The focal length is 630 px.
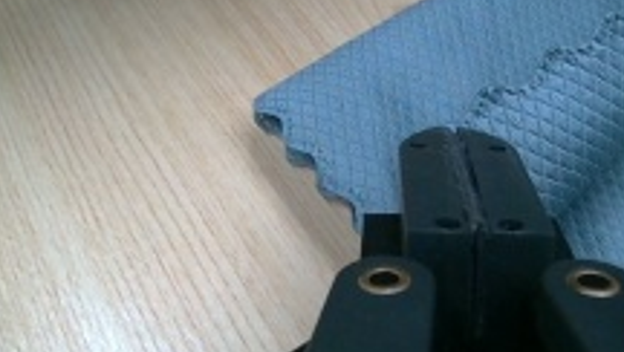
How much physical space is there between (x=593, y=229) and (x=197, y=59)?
11.1 centimetres

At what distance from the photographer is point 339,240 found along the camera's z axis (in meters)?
0.129

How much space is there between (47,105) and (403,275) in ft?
0.431

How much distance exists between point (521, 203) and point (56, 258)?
0.106m

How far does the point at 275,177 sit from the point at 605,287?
0.091 metres

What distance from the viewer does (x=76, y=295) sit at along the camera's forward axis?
139 mm

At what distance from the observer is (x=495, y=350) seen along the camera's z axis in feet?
0.251

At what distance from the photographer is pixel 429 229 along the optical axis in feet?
0.249

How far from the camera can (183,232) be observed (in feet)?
0.471

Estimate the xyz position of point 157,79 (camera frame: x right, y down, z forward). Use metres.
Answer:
(-0.040, -0.026, 0.173)

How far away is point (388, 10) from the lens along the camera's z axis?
175mm

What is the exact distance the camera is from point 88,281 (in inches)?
5.52

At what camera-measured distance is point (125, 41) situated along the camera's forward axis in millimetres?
183

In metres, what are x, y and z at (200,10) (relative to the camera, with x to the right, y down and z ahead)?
(-0.031, -0.048, 0.186)

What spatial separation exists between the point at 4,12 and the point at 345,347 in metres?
0.177

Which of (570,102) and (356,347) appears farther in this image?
(570,102)

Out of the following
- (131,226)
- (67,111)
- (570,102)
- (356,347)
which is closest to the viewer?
(356,347)

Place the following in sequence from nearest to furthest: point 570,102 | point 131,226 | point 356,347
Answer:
point 356,347 → point 570,102 → point 131,226

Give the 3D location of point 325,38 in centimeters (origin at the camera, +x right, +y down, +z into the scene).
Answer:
(0.4, -3.8, 17.2)

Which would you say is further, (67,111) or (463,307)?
(67,111)

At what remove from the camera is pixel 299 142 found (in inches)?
5.12

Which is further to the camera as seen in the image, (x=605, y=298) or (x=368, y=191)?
(x=368, y=191)

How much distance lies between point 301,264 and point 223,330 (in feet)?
0.066
